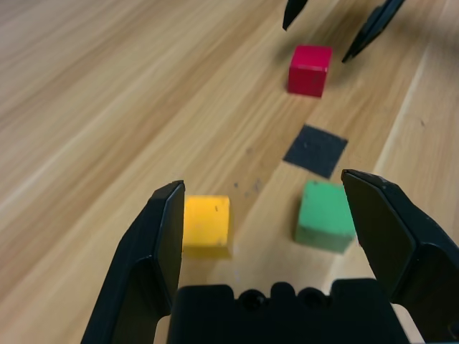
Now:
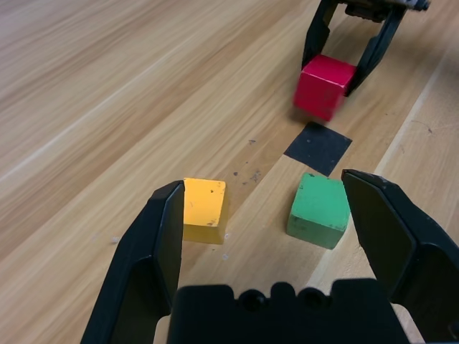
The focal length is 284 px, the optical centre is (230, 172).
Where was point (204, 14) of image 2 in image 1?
[185, 22]
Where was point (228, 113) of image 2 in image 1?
[221, 123]
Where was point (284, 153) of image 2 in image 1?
[282, 158]
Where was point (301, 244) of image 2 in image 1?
[310, 251]
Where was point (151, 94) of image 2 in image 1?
[140, 110]
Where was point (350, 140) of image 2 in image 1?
[346, 141]
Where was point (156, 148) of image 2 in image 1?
[152, 166]
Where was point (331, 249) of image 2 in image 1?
[341, 256]
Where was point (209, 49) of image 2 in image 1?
[194, 58]
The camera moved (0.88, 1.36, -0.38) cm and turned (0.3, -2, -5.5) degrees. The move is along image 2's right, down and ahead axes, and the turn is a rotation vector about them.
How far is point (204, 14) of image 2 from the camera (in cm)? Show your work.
Match in image 1: (185, 22)
Lens distortion: small
Without the rotation = (185, 22) rotated by (-0.3, 2, 5.5) degrees = (210, 21)
Disparity in y = 21 − 14 = 7 px, too small to triangulate
Estimated depth ≈ 44.4 cm
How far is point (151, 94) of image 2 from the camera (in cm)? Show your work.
Match in image 1: (140, 110)
Lens distortion: small
Without the rotation = (140, 110) rotated by (-0.3, 2, 5.5) degrees = (157, 104)
Disparity in y = 104 − 94 = 10 px
Pixels from centre = 104 − 172 = -68 px
Depth = (focal length × move down − pixels from centre × move ahead) ÷ disparity = (284 × 1.36 − (-68) × (-0.38)) ÷ 10 = (386.24 − 25.84) ÷ 10 = 360.4 ÷ 10 = 36.0 cm
